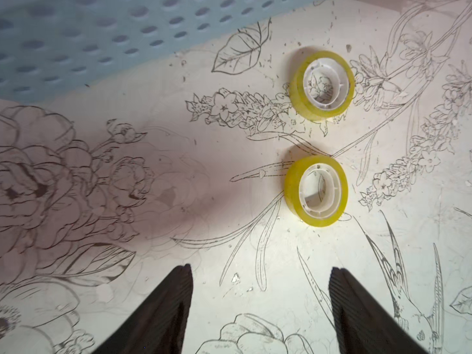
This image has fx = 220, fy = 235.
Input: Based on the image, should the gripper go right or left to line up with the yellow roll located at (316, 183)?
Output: Right.
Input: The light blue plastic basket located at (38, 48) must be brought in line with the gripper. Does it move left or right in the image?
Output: Right.
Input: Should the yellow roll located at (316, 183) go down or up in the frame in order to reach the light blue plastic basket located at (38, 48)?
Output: Up.
